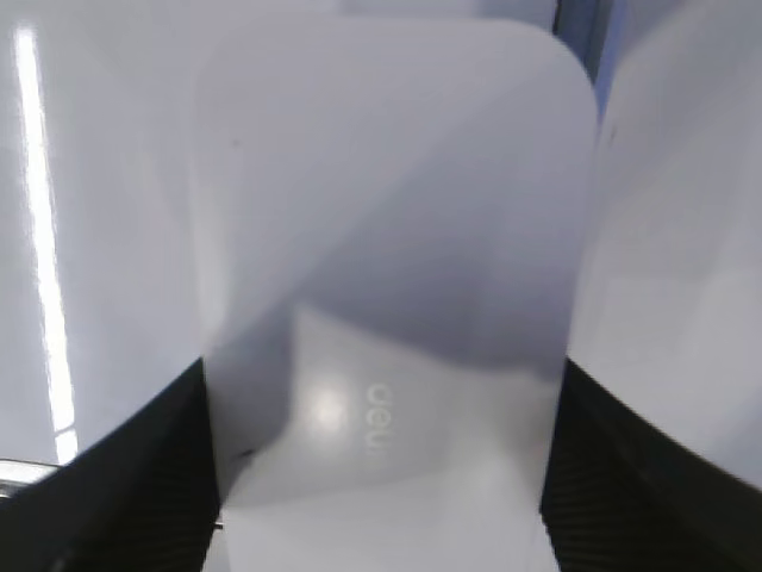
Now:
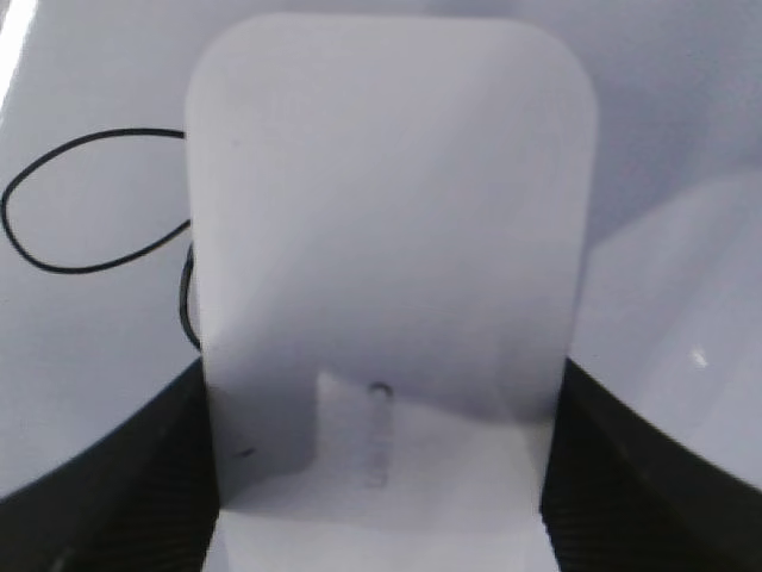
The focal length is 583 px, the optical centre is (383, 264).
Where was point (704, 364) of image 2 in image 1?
out of view
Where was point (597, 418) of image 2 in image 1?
on the gripper
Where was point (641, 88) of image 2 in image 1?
out of view
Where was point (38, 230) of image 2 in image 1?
out of view
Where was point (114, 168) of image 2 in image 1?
out of view
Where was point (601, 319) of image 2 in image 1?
out of view
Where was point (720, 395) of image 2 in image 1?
out of view
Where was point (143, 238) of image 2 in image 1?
out of view
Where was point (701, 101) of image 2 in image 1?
out of view
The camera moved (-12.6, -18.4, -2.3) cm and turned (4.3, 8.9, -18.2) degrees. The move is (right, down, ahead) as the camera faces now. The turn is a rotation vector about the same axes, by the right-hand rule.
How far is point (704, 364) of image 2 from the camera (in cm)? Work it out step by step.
Same point in image 1: out of view, so can't triangulate
Depth by eye ≈ 17.4 cm
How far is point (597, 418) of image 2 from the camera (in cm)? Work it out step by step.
Same point in image 1: it moves with the camera, so can't triangulate
Depth by eye ≈ 8.9 cm
